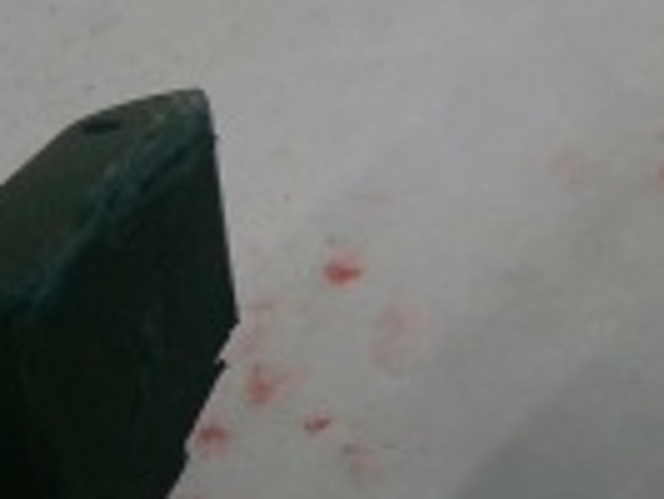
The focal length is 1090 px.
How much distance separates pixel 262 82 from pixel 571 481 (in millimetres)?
77

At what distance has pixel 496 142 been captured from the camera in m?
0.149

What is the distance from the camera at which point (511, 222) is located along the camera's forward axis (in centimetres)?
14.2

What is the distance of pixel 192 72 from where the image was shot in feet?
0.556

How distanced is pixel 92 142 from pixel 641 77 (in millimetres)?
80

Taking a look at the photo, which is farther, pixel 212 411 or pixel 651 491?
pixel 212 411

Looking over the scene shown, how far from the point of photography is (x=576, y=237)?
13.8 centimetres

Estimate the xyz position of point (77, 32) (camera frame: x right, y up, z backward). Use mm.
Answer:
(-39, 34, -180)

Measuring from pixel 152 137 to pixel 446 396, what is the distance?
0.051 metres

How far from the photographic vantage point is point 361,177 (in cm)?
15.2

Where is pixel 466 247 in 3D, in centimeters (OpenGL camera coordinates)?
(1.8, 0.0, -14.1)

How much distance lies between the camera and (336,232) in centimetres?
14.8

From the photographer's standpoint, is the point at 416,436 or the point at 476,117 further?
the point at 476,117

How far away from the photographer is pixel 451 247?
14.2 cm

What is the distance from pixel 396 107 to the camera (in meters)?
0.156

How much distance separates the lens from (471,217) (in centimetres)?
14.3

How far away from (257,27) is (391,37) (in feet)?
0.071

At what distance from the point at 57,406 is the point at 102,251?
0.041ft

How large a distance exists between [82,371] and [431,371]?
59mm

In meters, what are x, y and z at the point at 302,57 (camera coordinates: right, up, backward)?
(-0.004, 0.029, -0.166)
